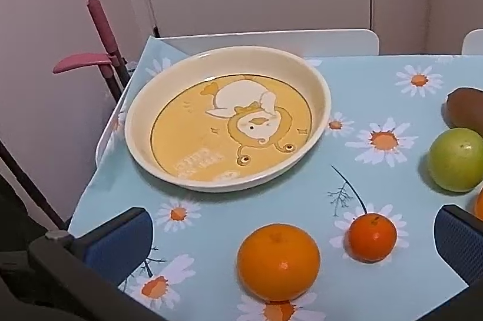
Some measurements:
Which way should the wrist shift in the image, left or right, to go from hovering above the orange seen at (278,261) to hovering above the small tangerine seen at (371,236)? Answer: right
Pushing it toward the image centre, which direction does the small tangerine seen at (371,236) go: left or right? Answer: left
